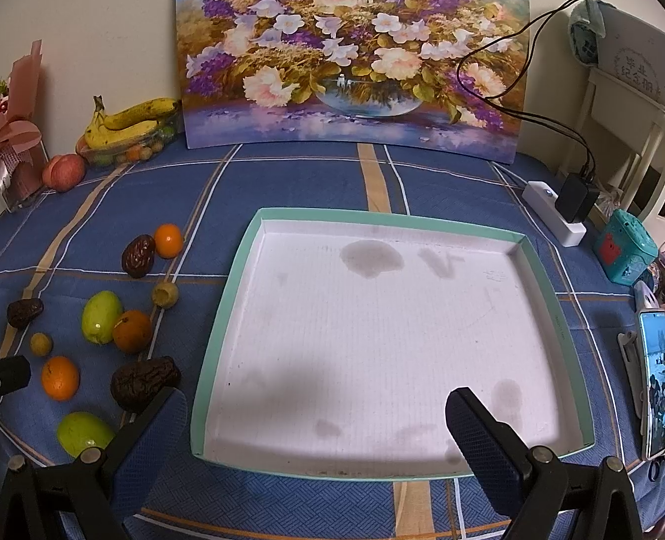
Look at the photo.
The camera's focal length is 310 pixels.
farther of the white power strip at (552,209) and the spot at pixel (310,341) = the white power strip at (552,209)
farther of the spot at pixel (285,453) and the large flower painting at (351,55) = the large flower painting at (351,55)
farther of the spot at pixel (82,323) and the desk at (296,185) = the desk at (296,185)
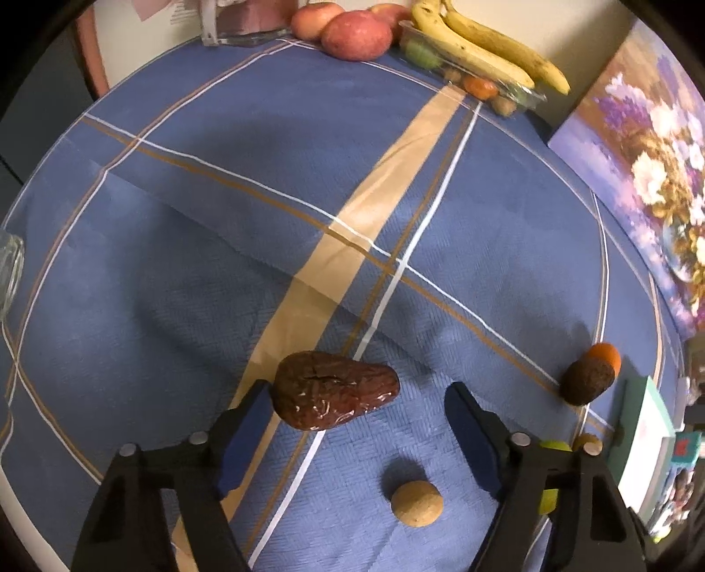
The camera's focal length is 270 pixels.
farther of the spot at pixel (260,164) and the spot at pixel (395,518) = the spot at pixel (260,164)
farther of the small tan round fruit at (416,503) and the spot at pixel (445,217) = the spot at pixel (445,217)
